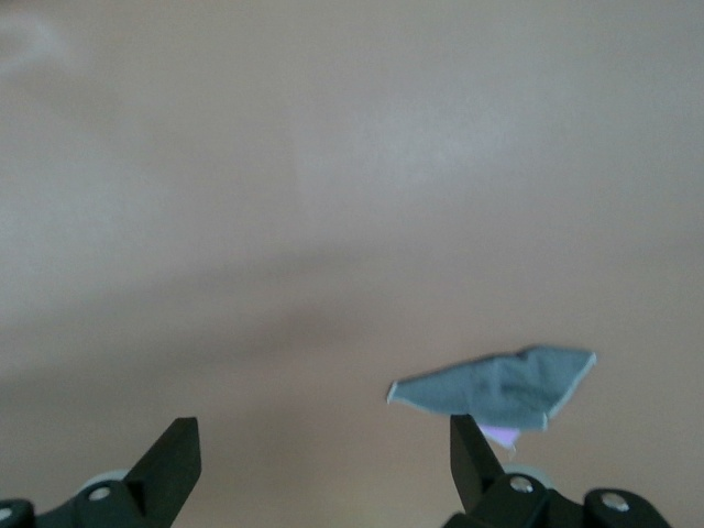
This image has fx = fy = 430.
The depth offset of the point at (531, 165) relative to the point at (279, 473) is -0.095m.
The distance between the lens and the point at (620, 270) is 0.609m.
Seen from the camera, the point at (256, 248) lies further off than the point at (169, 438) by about 0.487m.
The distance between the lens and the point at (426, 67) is 0.570m.
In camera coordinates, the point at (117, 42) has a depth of 0.577m.
